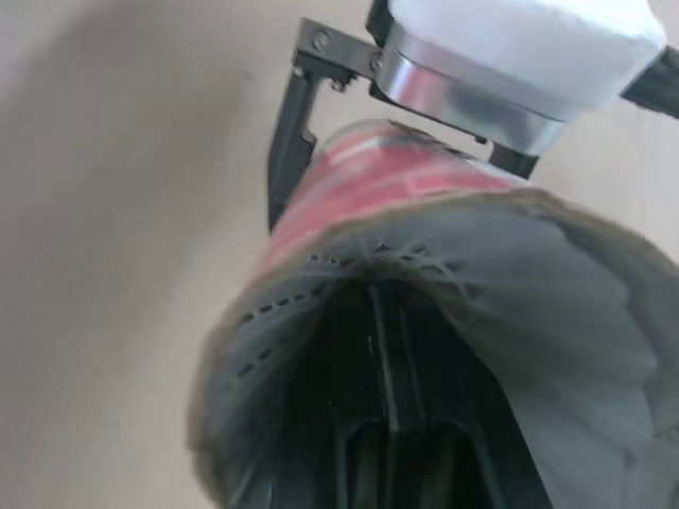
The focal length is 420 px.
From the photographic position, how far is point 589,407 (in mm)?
80

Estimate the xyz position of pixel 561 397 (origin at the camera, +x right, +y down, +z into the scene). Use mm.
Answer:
(44, 29, 83)

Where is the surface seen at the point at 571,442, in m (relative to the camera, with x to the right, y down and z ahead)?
(0.046, 0.037, 0.083)

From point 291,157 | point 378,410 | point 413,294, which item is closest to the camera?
point 378,410

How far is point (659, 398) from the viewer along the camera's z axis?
7.0 centimetres

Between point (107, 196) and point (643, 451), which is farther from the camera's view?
point (107, 196)

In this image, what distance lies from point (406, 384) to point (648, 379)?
0.043m

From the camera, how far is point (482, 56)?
78mm

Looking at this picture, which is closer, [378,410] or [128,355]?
[378,410]

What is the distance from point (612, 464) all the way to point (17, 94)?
0.811ft

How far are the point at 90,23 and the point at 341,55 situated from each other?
0.156 metres

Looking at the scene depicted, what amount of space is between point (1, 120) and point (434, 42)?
0.192 metres

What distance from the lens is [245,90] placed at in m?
0.214

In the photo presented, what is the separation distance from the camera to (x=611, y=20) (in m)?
0.070

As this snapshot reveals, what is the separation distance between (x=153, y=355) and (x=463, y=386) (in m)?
0.135

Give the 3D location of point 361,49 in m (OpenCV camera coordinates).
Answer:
(0.006, -0.063, 0.127)

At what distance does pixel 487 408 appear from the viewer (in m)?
0.059

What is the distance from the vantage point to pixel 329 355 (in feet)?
0.213

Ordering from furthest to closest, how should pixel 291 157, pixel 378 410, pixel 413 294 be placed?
pixel 291 157
pixel 413 294
pixel 378 410

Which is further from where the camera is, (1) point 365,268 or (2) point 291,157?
(2) point 291,157

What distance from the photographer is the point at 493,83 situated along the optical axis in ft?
0.273

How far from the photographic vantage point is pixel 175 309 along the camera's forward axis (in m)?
0.168

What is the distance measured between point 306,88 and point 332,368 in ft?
0.338
